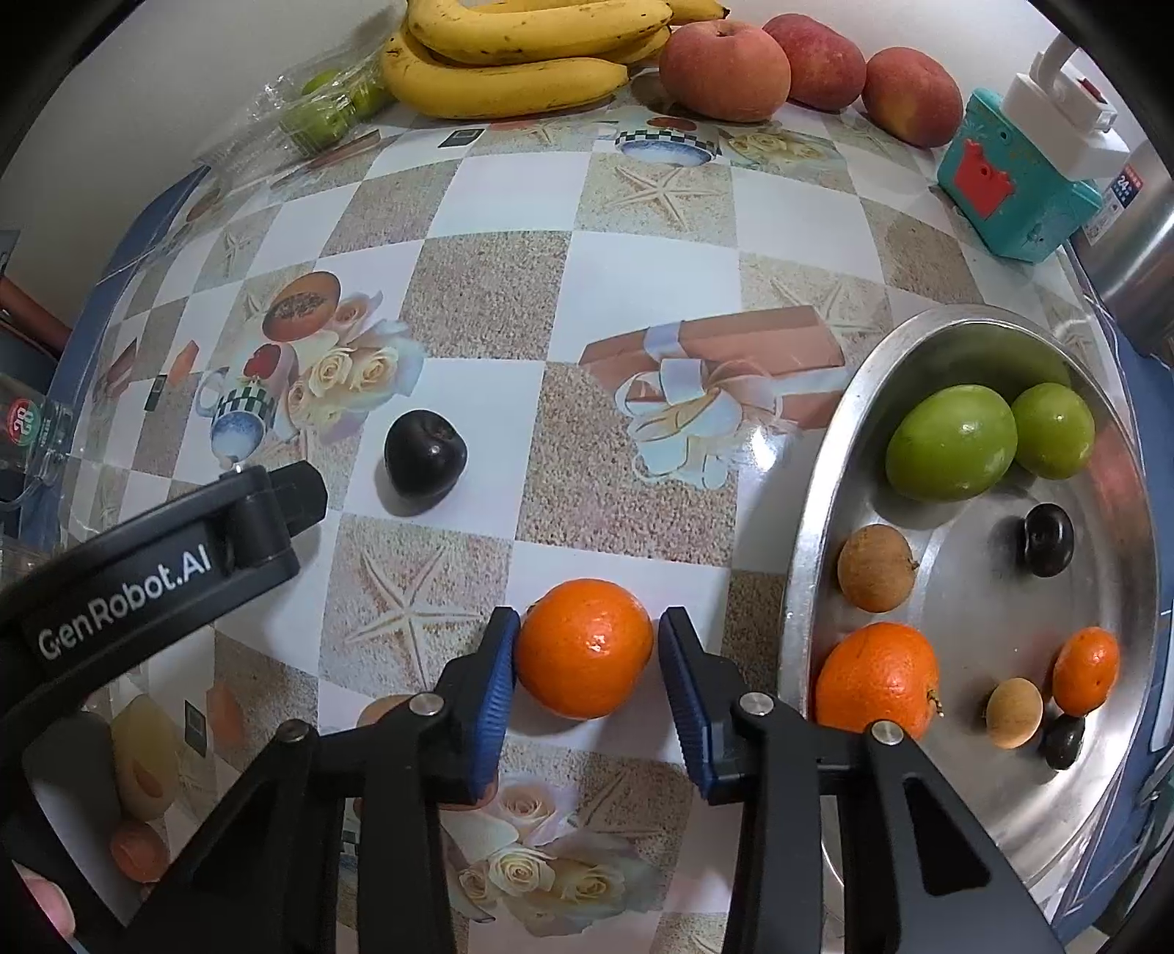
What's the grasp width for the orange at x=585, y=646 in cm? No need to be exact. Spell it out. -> Three centimetres.
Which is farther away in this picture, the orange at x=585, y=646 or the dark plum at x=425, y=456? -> The dark plum.
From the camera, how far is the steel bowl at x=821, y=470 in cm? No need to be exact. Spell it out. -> Ten centimetres.
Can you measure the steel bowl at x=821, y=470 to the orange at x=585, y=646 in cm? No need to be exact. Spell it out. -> Seven centimetres.
